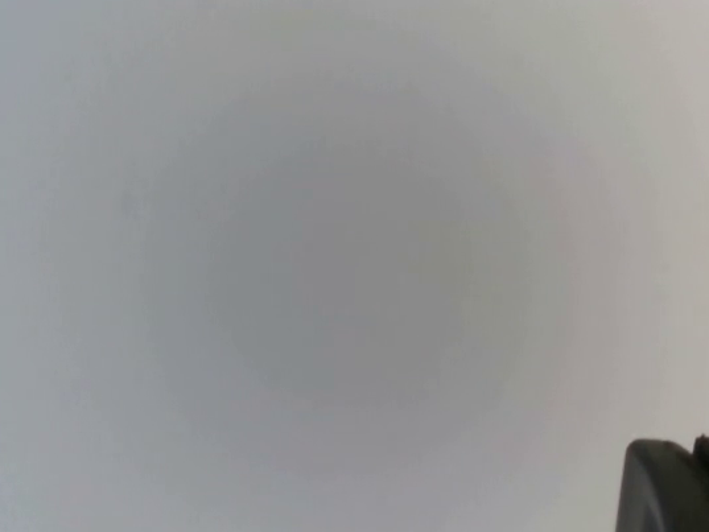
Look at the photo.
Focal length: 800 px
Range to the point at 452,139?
Depth: 0.370 meters.
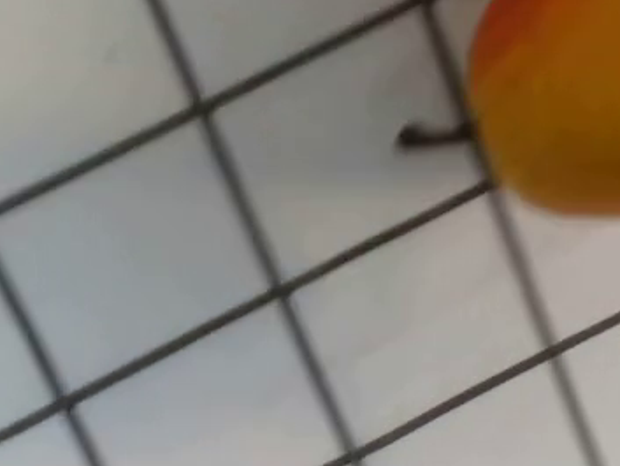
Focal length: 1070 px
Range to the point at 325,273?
Depth: 0.253 meters.
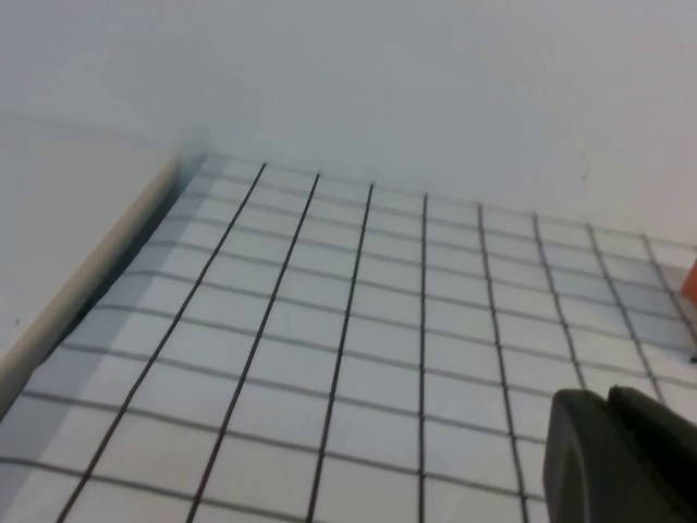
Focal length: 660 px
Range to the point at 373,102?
Depth: 0.582 meters.
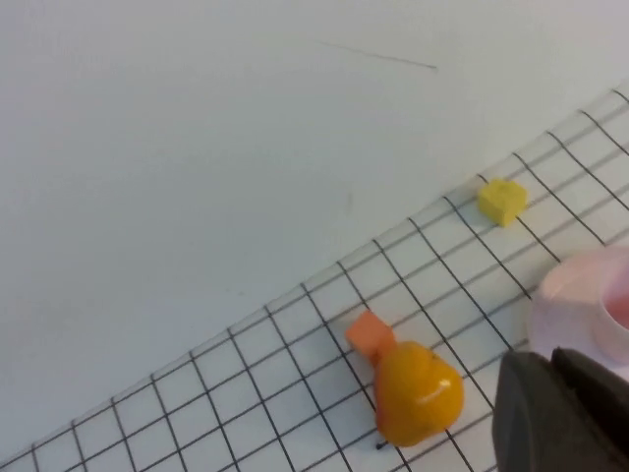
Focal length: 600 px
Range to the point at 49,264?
Depth: 0.488 meters.
